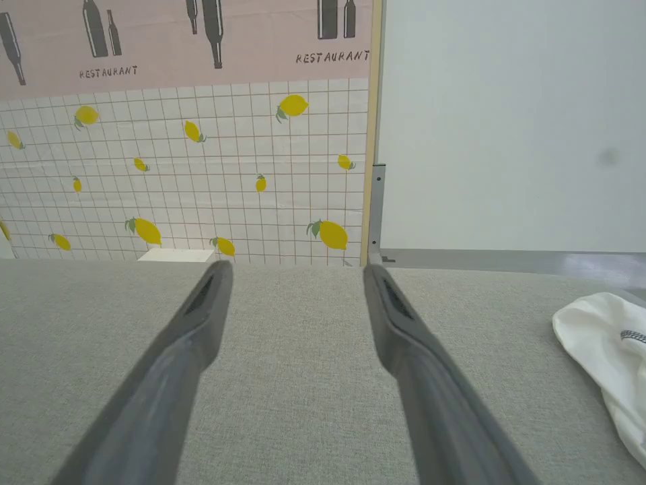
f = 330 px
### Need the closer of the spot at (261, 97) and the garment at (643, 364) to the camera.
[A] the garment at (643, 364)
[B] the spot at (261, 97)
A

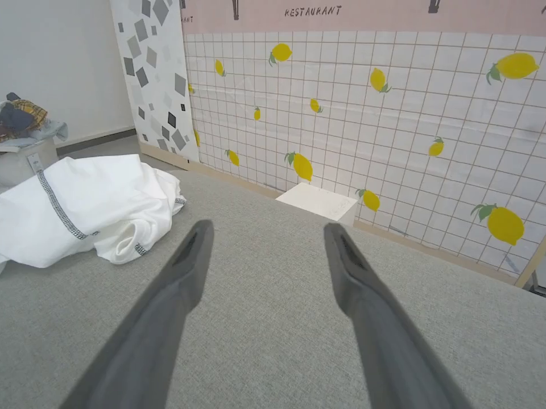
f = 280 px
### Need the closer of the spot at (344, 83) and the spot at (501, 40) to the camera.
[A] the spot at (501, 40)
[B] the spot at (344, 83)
A

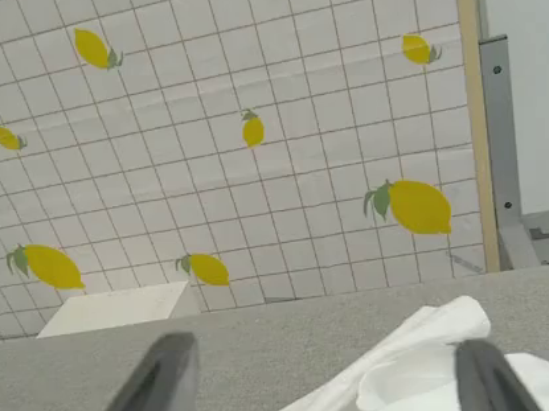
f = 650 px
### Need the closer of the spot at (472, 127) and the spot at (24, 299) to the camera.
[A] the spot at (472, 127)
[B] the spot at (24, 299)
A

